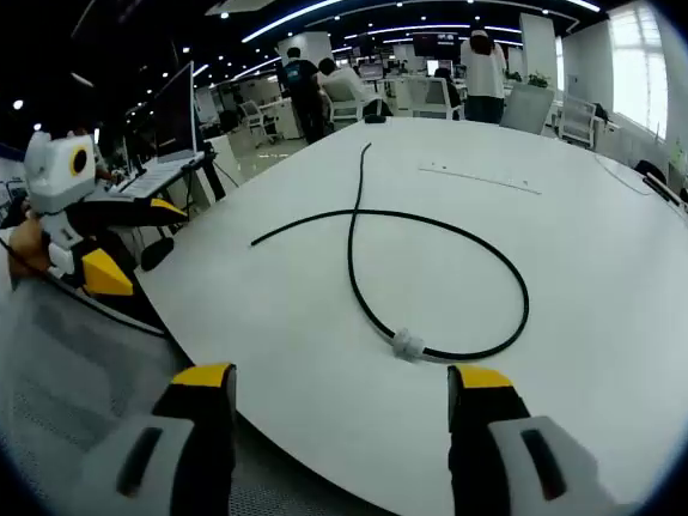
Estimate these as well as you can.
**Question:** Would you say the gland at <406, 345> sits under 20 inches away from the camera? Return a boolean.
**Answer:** True

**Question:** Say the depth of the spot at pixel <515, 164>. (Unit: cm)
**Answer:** 43.2 centimetres

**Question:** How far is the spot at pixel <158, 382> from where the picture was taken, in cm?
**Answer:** 19.4 centimetres

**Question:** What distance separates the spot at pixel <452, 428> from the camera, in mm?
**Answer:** 65 millimetres

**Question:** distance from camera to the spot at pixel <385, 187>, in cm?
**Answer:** 43.6 centimetres

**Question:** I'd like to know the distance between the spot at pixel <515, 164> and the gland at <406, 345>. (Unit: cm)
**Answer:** 47.5 centimetres

